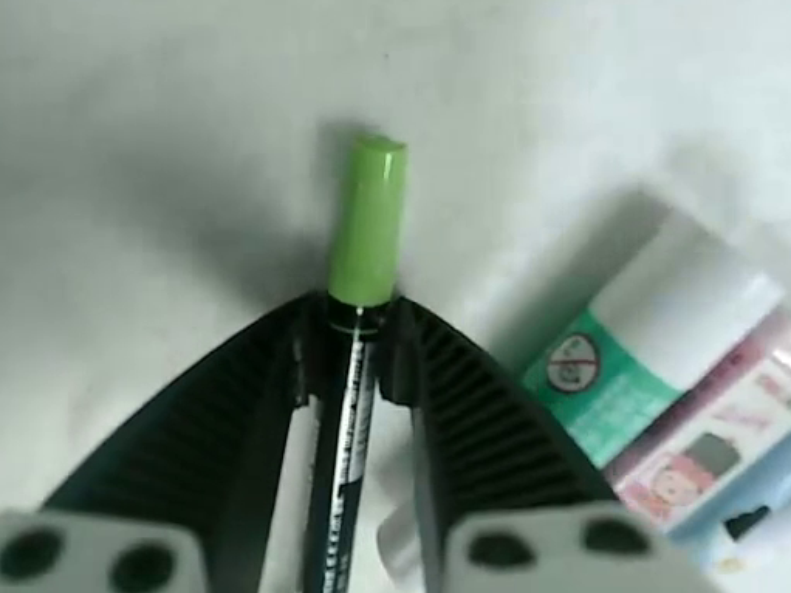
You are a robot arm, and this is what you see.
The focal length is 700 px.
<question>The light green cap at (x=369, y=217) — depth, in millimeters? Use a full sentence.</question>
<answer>The z-distance from the camera to the light green cap at (x=369, y=217) is 117 millimeters.</answer>
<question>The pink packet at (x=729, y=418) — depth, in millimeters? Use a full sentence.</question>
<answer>The z-distance from the camera to the pink packet at (x=729, y=418) is 129 millimeters.</answer>
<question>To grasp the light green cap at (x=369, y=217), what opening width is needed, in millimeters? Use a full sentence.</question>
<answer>Edge to edge, the light green cap at (x=369, y=217) spans 11 millimeters.</answer>
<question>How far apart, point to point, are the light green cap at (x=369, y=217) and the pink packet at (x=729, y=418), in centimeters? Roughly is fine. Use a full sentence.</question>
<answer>The actual distance between the light green cap at (x=369, y=217) and the pink packet at (x=729, y=418) is close to 8 centimeters.</answer>
